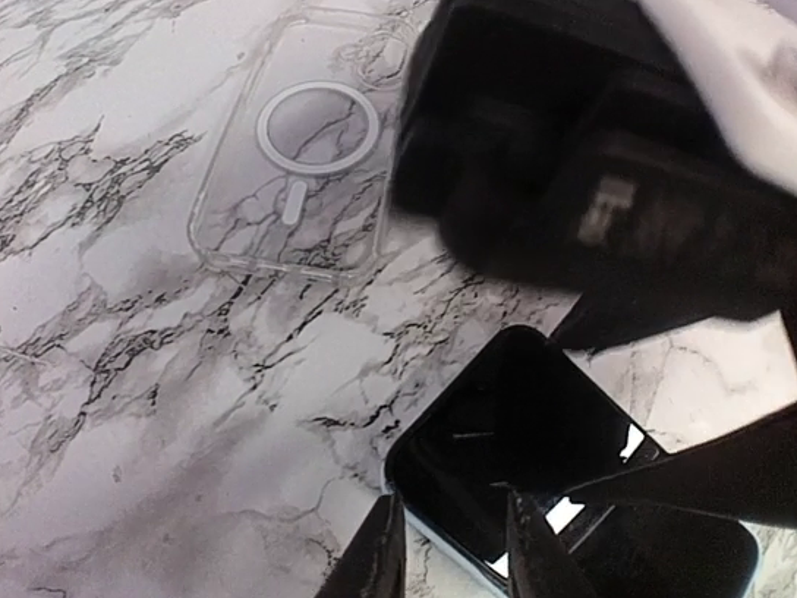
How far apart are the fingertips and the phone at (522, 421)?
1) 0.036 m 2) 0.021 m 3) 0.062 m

3) 0.062 m

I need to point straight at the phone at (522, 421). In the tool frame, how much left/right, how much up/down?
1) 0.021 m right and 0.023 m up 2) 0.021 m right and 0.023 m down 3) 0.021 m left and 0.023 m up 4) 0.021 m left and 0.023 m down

2) 0.021 m right and 0.023 m down

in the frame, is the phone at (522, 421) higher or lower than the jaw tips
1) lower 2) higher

2) higher

